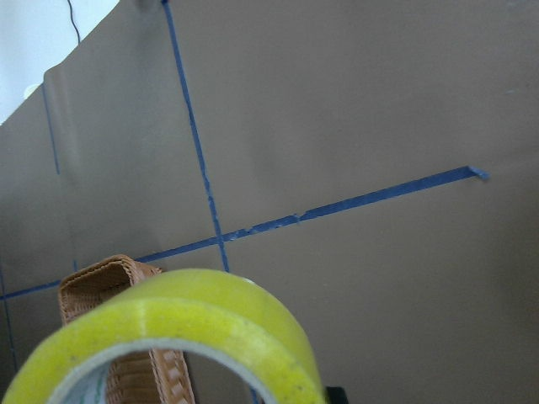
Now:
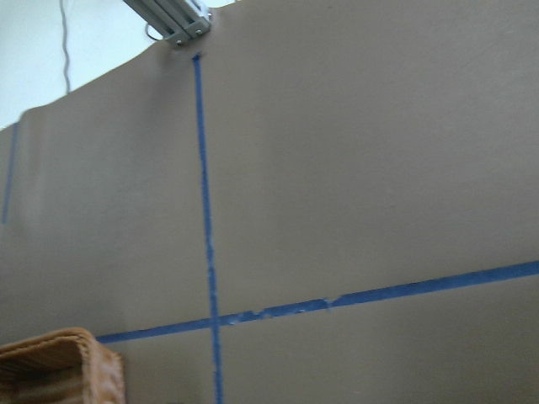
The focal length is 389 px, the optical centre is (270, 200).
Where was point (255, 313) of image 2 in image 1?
[247, 230]
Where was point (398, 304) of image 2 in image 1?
[349, 214]
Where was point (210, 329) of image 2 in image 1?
[217, 245]
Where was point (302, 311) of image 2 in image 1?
[280, 226]
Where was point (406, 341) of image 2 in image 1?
[356, 243]
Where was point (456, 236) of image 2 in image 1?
[391, 152]
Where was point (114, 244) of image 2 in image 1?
[138, 184]
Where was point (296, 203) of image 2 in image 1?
[265, 134]
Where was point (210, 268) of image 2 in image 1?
[210, 197]
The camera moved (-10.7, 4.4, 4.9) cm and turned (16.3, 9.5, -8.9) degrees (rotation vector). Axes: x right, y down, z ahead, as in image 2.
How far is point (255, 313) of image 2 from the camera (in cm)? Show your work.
In image 1: (247, 230)
Lens distortion: small
With the camera's turn undone = (247, 230) rotated by (-16.3, -9.5, 8.9) degrees = (163, 339)
Disparity in x = 163 - 255 = -92 px
Pixels from centre = 163 - 270 = -107 px
Depth = (focal length * move right - pixels from centre * move ahead) / disparity = (389 * (-10.7) - (-107) * 4.9) / (-92) = (-4162.3 - (-524.3)) / (-92) = -3638 / (-92) = 39.5 cm
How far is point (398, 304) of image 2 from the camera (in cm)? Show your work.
In image 1: (349, 214)
Lens distortion: small
With the camera's turn undone = (349, 214) rotated by (-16.3, -9.5, 8.9) degrees = (274, 335)
Disparity in x = 274 - 398 = -124 px
Pixels from centre = 274 - 270 = 4 px
Depth = (focal length * move right - pixels from centre * move ahead) / disparity = (389 * (-10.7) - 4 * 4.9) / (-124) = (-4162.3 - 19.6) / (-124) = -4181.9 / (-124) = 33.7 cm
